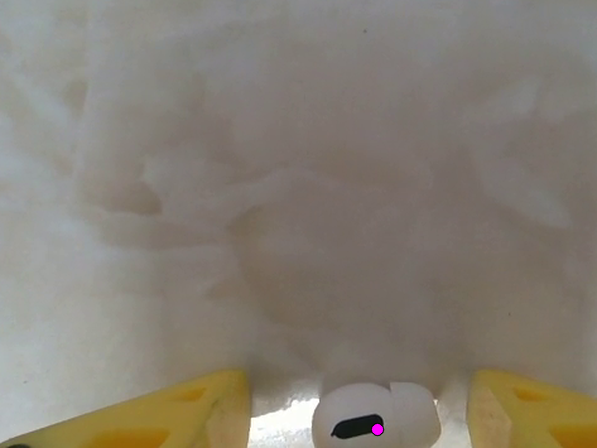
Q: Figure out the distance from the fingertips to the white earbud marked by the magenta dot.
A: The gap is 1.2 centimetres.
